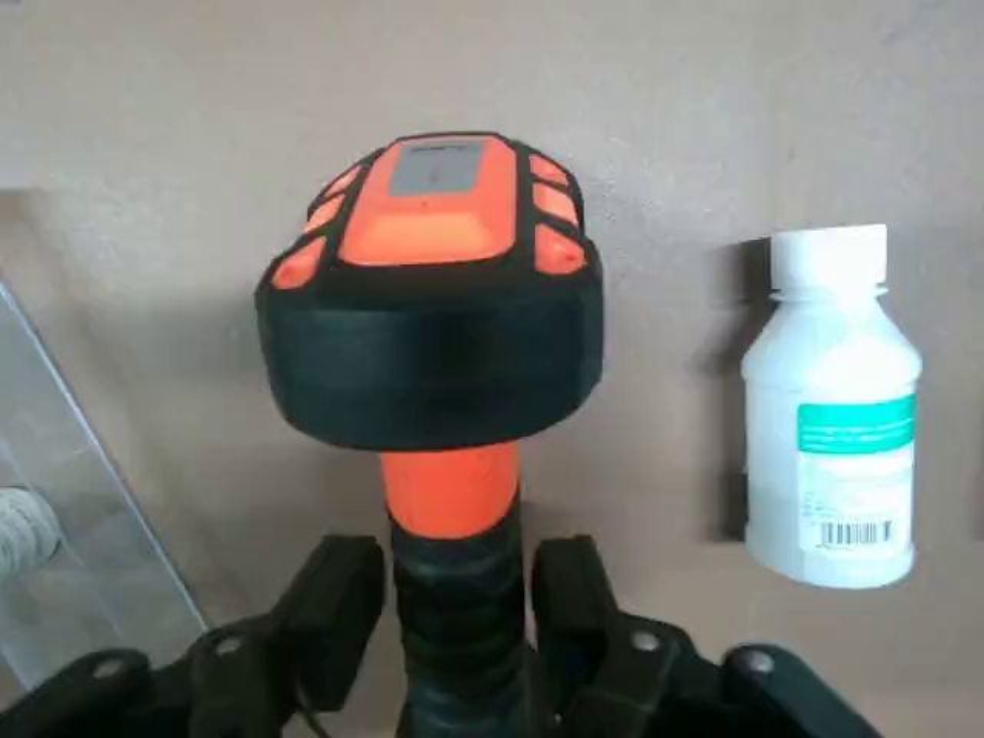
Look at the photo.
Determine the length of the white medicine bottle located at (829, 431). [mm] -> 99
